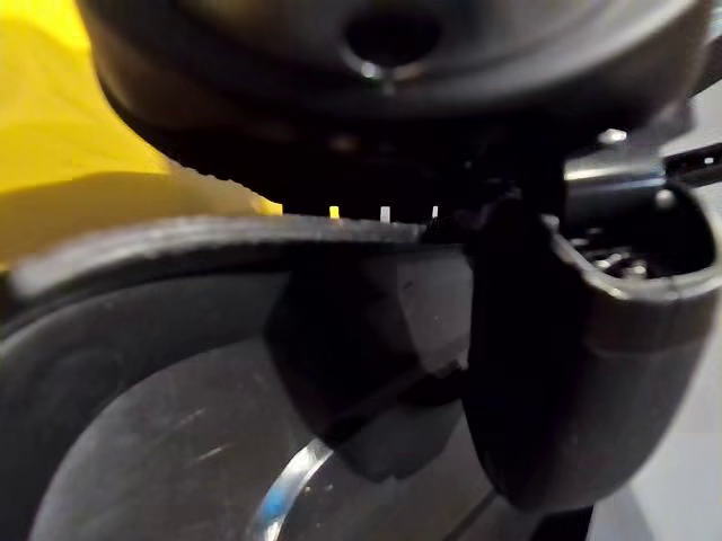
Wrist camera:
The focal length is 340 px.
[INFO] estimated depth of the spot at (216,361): 3 in.
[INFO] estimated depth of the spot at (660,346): 2 in.
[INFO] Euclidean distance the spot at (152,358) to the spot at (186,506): 1 in.
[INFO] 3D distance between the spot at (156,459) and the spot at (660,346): 3 in.
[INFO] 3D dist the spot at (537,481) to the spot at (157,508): 3 in.
